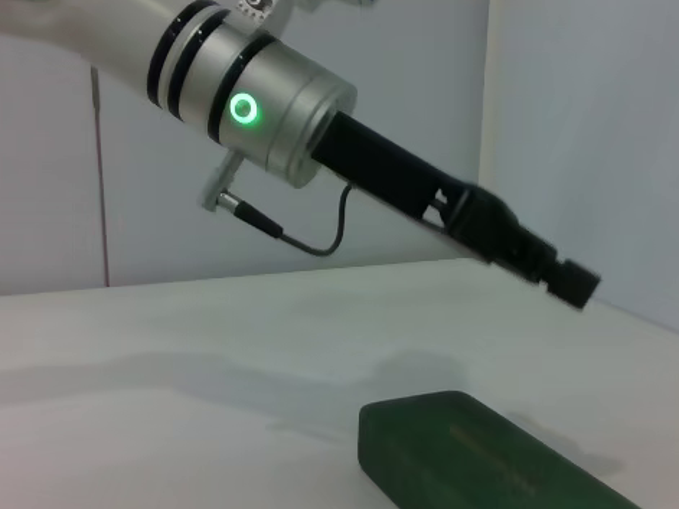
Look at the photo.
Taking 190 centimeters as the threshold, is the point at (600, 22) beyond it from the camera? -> no
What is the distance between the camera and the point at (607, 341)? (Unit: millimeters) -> 730
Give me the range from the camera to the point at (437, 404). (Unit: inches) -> 19.3
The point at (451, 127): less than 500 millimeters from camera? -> no
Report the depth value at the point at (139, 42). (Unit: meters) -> 0.418
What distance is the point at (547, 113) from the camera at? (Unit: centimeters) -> 86.5
